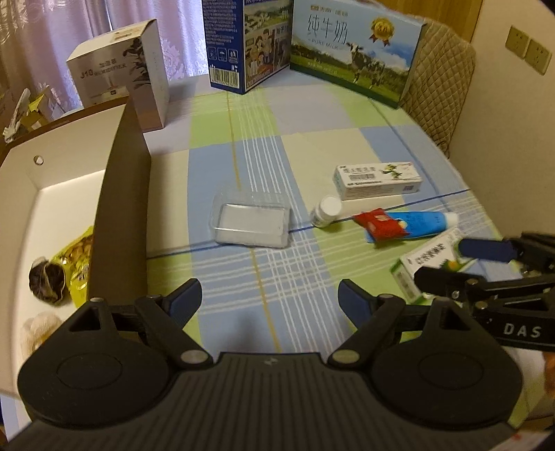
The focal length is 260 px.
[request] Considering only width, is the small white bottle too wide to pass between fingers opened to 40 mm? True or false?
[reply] False.
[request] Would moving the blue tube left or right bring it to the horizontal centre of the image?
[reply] Left.
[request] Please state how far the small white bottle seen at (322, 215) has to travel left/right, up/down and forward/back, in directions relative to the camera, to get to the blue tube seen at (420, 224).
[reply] Right by 140 mm; down by 11 mm; forward by 23 mm.
